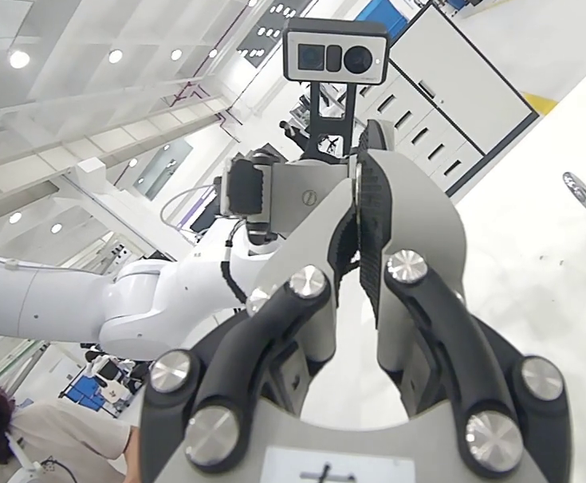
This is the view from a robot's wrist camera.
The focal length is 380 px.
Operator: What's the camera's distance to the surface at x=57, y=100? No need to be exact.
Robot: 189in
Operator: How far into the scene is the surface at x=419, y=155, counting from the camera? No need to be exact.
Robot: 87in
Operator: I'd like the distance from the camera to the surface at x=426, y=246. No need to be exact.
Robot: 4in
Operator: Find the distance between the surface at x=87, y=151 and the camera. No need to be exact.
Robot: 220in
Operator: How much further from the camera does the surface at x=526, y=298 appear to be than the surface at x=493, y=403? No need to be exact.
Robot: 9in
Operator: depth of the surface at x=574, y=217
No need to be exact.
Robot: 12in
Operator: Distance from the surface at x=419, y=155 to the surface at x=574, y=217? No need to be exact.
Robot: 81in
